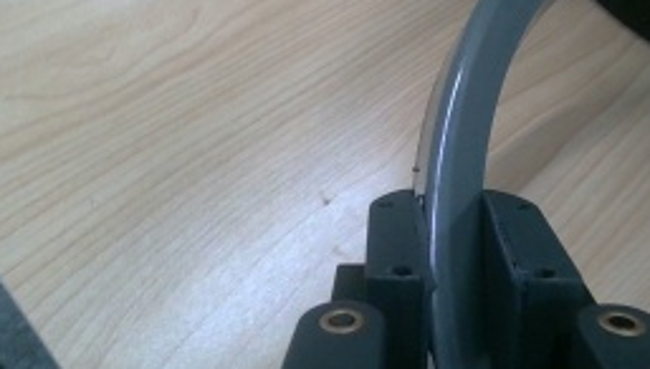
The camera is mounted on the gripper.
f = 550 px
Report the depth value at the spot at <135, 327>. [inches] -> Approx. 7.0 in.
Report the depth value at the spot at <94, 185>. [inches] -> Approx. 7.8 in.
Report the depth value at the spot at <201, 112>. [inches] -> Approx. 8.4 in.
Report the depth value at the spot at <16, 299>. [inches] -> Approx. 7.1 in.
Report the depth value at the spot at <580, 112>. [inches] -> Approx. 8.8 in.
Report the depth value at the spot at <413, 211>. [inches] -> Approx. 3.7 in.
